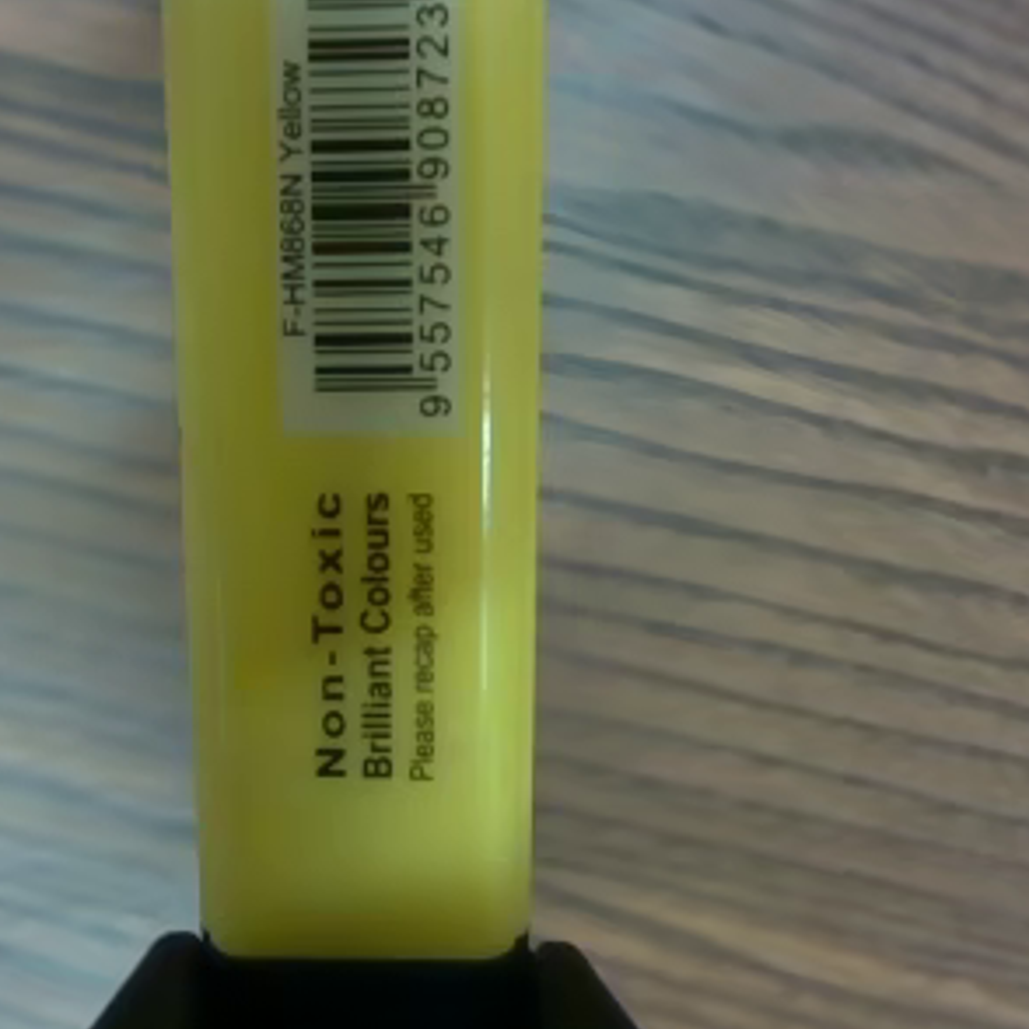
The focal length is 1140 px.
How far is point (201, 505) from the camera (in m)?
0.08
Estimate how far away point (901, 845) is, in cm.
18.8
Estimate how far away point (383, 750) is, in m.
0.08
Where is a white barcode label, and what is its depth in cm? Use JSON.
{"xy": [362, 176], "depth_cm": 7.2}
